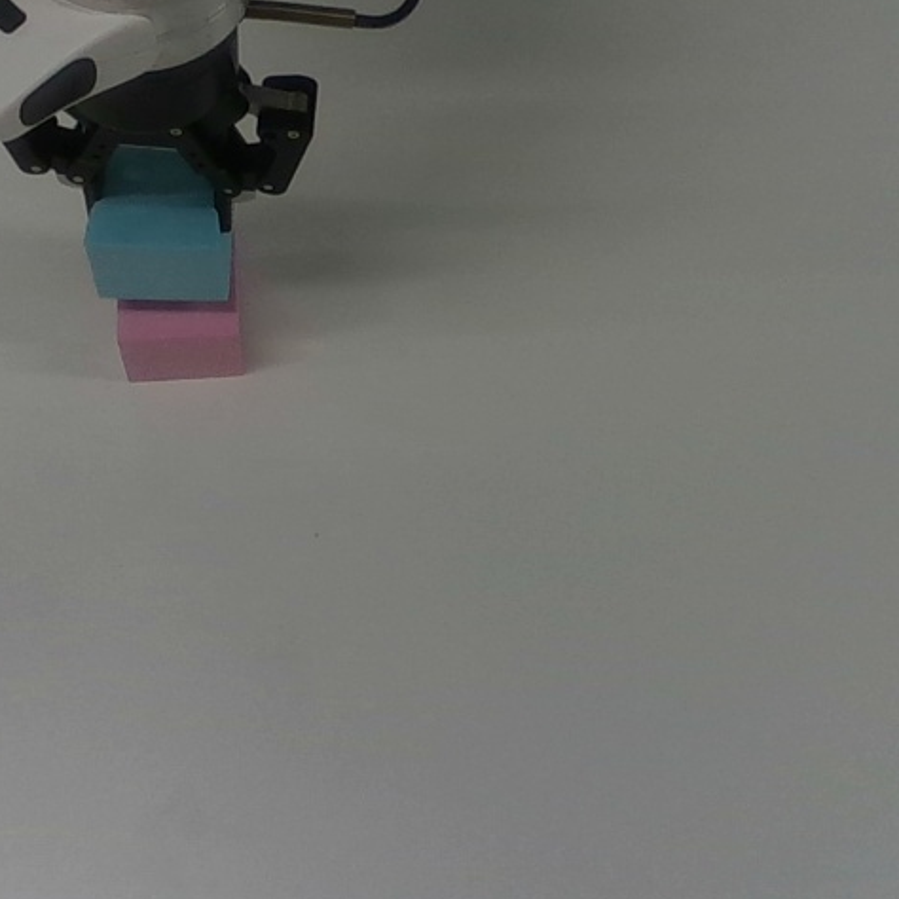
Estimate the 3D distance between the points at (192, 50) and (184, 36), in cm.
1.2
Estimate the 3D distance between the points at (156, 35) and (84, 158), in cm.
14.6
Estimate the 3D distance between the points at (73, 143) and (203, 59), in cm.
13.5
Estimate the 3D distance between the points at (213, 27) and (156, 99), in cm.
4.8
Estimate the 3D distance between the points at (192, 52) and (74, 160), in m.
0.136
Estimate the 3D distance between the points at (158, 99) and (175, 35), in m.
0.051
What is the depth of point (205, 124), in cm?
70.3
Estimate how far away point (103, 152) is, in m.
0.719
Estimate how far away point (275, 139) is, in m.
0.713
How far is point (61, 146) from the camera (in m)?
0.745
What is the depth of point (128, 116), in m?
0.651
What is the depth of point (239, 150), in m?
0.751
